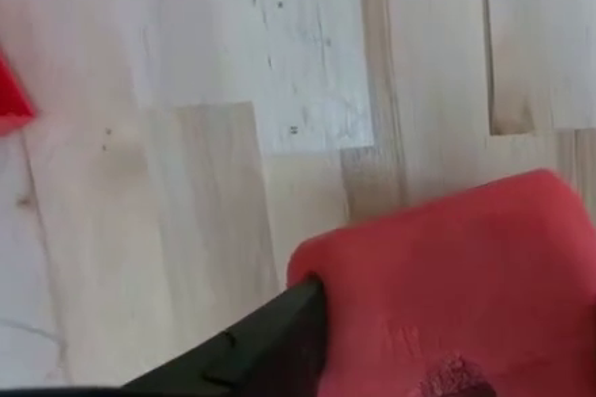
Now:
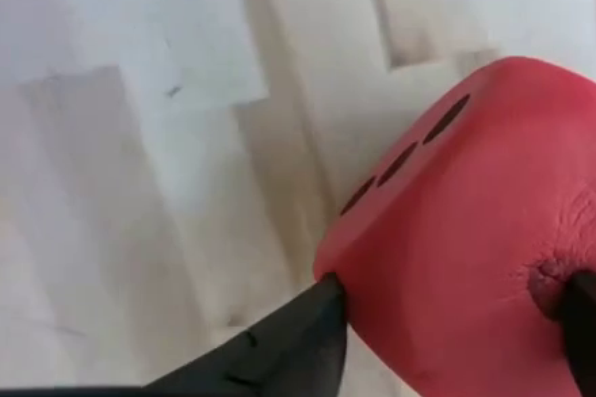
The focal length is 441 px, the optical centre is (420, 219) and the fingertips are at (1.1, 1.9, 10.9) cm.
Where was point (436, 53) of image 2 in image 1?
[537, 127]
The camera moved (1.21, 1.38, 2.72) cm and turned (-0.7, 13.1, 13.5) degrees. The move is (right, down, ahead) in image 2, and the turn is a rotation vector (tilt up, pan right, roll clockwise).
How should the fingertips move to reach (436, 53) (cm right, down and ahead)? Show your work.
Match in image 1: (537, 127)
Lens distortion: small
With the camera's turn undone = (537, 127) rotated by (0.7, -13.1, -13.5) degrees = (410, 111)
Parallax in y = 111 − 53 = 58 px
Pixels from centre = 111 − 219 = -108 px
Depth = (focal length × move down − pixels from centre × move ahead) / parallax = (441 × 1.38 − (-108) × 2.72) / 58 = (608.58 − (-293.76)) / 58 = 902.34 / 58 = 15.6 cm
Right of the camera = (x − centre x) × depth / focal length = (436 − 420) × 15.6 / 441 = 0.6 cm
Down from the camera = (y − centre y) × depth / focal length = (53 − 219) × 15.6 / 441 = -5.9 cm
Offset = (right, down, depth) − fingertips = (0.6, -5.9, 15.6) − (1.1, 1.9, 10.9) = (-0.5, -7.8, 4.7) cm
Would closing now pinch that exact spot? no
